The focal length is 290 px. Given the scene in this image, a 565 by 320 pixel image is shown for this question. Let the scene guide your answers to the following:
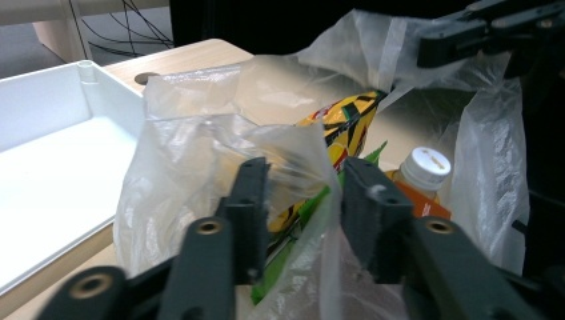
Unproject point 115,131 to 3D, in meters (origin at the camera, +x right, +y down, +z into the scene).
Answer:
(-0.239, -0.041, 0.411)

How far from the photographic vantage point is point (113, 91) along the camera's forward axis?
0.381 meters

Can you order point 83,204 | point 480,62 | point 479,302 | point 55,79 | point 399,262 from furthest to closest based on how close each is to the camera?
point 55,79 → point 83,204 → point 480,62 → point 399,262 → point 479,302

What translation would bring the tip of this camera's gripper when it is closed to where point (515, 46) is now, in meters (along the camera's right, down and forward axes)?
(0.133, -0.078, 0.063)

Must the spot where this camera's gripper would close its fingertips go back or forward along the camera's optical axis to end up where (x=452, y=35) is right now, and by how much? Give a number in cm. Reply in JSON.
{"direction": "forward", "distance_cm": 6.5}

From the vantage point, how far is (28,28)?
6.420 feet

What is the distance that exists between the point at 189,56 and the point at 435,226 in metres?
0.647

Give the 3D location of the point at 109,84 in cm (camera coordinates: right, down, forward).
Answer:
(-22.8, -10.0, 37.9)

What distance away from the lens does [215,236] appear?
0.218 feet

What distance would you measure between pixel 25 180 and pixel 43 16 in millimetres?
1441

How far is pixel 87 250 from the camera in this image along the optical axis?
11.21 inches

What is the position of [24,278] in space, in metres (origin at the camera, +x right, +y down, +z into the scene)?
(-0.214, 0.098, 0.239)

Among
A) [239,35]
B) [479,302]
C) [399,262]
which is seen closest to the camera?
[479,302]

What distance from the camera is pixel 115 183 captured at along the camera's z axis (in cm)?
34.7

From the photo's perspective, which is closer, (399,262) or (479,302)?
(479,302)

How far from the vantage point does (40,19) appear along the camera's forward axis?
1.311 m

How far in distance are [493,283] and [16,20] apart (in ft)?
5.912

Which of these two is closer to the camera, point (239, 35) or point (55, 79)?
point (55, 79)

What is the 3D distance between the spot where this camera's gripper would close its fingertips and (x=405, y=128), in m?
0.477

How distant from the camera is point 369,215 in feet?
0.260

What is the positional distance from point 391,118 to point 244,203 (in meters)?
0.531

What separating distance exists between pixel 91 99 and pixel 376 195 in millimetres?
454

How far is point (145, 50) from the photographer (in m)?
1.870

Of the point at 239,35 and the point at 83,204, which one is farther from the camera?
the point at 239,35

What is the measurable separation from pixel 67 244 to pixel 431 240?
306 millimetres

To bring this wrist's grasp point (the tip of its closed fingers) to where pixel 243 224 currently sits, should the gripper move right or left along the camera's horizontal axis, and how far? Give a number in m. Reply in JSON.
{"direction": "left", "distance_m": 0.020}

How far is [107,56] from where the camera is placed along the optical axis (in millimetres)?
1780
